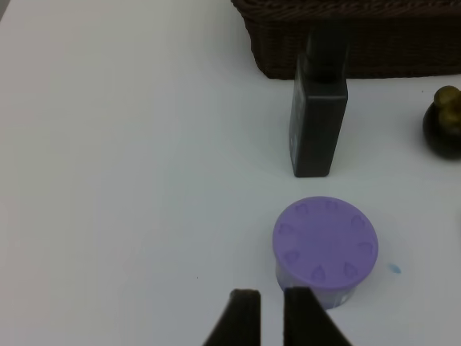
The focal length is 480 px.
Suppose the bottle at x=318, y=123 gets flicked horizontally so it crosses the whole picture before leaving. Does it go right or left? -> left
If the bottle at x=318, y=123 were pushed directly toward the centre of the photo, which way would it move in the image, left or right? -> left
